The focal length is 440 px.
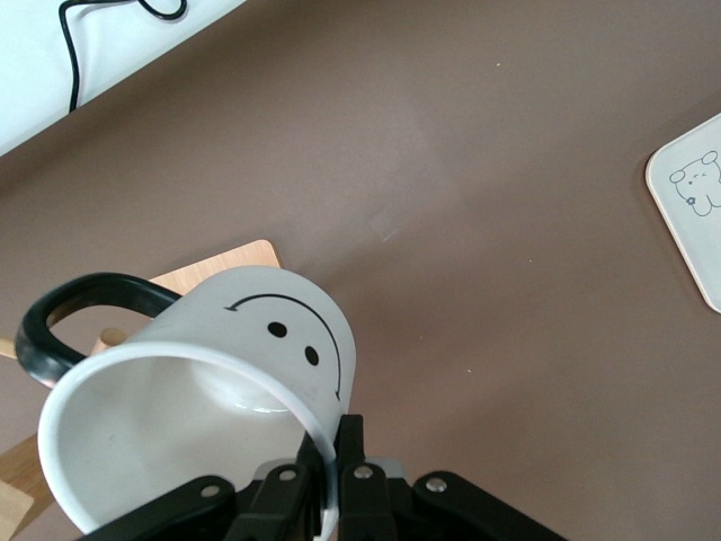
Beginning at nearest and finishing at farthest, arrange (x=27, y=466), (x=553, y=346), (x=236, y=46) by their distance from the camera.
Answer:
(x=27, y=466) → (x=236, y=46) → (x=553, y=346)

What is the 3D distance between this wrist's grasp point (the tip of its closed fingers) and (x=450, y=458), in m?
0.41

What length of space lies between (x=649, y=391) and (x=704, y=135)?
302mm

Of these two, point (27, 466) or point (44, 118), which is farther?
point (44, 118)

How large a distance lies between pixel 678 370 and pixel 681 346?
0.096 feet

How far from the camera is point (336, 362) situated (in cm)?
17.4

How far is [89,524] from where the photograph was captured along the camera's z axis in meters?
0.15

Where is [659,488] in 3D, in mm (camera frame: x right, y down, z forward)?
(366, 264, 536)

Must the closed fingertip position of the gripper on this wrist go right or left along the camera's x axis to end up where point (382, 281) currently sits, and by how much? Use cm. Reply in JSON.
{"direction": "right", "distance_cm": 3.2}

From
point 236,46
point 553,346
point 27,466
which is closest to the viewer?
point 27,466

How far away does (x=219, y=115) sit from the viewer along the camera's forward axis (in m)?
0.48

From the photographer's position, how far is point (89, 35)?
47.5 centimetres

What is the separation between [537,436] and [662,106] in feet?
1.34

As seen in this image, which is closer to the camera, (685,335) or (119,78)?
(119,78)

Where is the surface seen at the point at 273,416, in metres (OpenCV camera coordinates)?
(-0.046, 0.071, 0.219)

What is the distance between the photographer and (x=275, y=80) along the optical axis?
1.568 feet

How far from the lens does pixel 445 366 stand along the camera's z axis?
1.692 feet

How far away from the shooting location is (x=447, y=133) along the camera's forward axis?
486 mm

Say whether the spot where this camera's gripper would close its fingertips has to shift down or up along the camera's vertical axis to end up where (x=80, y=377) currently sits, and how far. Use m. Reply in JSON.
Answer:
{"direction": "up", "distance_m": 0.031}

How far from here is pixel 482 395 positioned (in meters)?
0.52

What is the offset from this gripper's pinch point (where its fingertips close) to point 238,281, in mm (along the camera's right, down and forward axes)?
(-39, -60, 8)

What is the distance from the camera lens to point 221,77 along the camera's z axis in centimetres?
47.7

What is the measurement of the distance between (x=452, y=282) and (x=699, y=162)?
0.31m

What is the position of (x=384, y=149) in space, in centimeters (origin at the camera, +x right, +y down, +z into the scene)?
(2.3, -14.1, 48.7)

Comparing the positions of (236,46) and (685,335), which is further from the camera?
(685,335)

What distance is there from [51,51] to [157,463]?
1.670ft

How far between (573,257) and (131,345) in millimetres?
491
